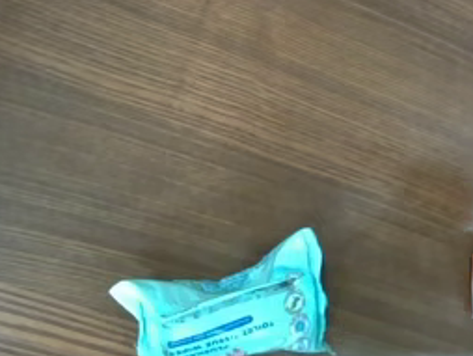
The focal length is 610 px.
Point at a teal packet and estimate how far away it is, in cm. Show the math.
Position in the image: (248, 314)
Endpoints: (138, 340), (321, 288)
Apparent size = sqrt((321 - 138)^2 + (340 - 288)^2) = 190 px
True size: about 10.9 cm
Depth = focal length * true size / apparent size = 610 * 10.9 / 190 = 35.0 cm
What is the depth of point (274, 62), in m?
0.370
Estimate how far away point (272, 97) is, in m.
0.372
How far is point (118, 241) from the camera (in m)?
0.357
